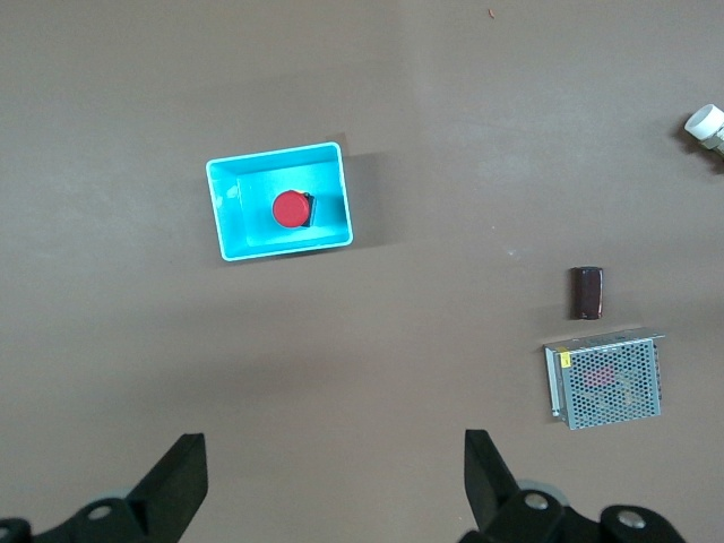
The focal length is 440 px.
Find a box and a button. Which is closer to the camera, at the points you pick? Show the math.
Box: at (284, 248), depth ≈ 50.6 cm
Button: at (291, 208), depth ≈ 45.7 cm
Comparison: 45.7 < 50.6
Answer: button
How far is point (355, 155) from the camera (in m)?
0.526
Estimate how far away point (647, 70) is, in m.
0.503
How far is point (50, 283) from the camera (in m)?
0.557
